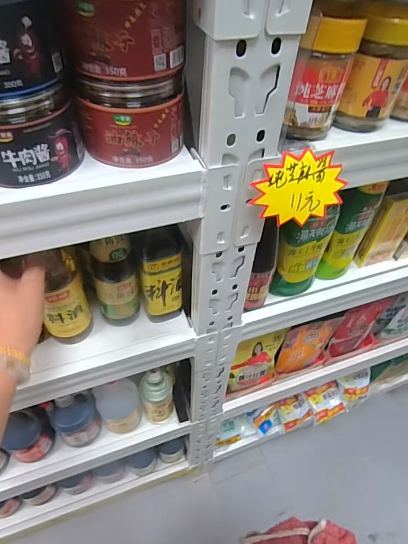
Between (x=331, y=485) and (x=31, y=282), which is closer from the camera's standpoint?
(x=31, y=282)

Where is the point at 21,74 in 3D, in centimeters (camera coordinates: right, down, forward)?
(-13.0, -14.1, 26.0)

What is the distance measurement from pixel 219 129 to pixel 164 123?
50mm

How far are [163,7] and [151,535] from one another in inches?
56.41

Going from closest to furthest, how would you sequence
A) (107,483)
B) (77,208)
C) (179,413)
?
1. (77,208)
2. (179,413)
3. (107,483)

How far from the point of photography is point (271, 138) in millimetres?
349

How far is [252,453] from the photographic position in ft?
4.500

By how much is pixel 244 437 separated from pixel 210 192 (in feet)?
3.500

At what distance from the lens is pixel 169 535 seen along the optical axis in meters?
1.218

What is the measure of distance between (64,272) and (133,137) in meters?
0.216

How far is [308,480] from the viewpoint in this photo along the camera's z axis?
51.69 inches

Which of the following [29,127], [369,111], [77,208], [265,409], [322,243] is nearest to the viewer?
[29,127]

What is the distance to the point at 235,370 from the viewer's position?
805 mm

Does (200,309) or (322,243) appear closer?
(200,309)

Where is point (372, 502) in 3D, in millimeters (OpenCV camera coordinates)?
(580, 795, 1258)

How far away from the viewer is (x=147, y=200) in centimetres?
35.6

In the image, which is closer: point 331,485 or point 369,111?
point 369,111

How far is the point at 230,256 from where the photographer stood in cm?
45.6

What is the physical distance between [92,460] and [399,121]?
2.835 feet

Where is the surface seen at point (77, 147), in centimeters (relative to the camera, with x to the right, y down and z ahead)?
(-11.6, -11.5, 33.6)

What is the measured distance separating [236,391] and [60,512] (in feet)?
2.241

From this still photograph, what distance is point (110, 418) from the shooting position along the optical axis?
0.739m

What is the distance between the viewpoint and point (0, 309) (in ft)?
1.128
